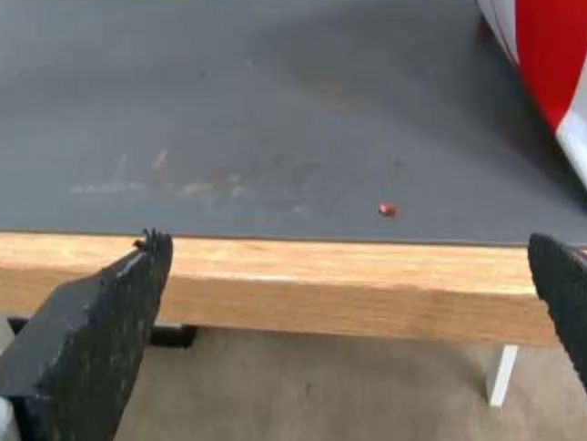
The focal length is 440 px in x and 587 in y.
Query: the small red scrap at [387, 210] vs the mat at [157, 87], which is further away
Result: The mat.
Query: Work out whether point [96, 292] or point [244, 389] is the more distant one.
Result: Point [244, 389].
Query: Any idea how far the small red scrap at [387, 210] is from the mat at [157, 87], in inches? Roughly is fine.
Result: 8in.
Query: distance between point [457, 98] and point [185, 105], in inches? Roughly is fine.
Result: 8in.
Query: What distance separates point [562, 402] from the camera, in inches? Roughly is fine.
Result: 41in.
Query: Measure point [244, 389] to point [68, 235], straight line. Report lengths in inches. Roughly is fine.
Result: 38in.
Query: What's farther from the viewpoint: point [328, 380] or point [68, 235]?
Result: Point [328, 380].
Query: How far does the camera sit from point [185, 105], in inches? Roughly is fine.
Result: 13in.
